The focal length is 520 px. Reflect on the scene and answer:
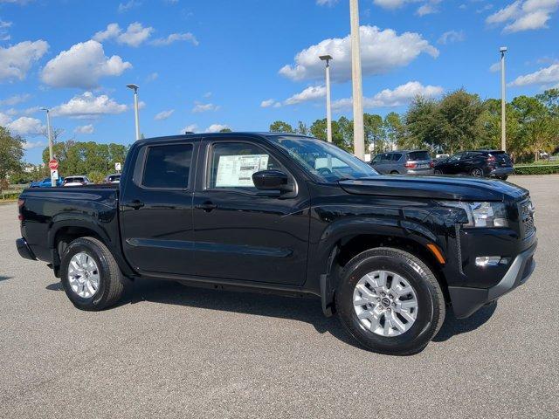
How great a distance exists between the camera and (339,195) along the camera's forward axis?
14.2 feet

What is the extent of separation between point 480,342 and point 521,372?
0.62m

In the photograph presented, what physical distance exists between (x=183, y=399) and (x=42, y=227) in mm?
3576

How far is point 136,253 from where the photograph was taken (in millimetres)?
5414

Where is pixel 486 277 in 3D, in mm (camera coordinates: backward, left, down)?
(-3883, -1544, 506)

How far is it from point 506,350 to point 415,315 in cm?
82

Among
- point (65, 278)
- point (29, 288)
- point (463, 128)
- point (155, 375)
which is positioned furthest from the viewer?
point (463, 128)

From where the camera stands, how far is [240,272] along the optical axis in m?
4.77

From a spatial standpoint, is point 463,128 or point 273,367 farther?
point 463,128

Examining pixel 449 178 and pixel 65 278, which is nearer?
pixel 449 178

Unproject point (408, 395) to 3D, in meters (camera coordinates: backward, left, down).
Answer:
(-3.43, -0.85, 1.23)

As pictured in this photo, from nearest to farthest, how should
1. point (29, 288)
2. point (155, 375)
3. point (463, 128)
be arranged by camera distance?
point (155, 375) < point (29, 288) < point (463, 128)

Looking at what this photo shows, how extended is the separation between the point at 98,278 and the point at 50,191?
131cm

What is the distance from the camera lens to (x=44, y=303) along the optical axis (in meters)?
6.17

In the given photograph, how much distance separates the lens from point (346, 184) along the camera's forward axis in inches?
172

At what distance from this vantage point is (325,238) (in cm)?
434

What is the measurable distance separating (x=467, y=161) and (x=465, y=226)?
23210 millimetres

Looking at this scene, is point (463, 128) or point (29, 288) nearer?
point (29, 288)

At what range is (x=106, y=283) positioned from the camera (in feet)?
18.4

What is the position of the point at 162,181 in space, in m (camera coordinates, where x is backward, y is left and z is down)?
(-5.35, 1.20, -0.29)

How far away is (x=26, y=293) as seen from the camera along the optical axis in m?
6.67

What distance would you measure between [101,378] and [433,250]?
106 inches

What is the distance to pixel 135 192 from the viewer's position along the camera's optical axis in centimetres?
543
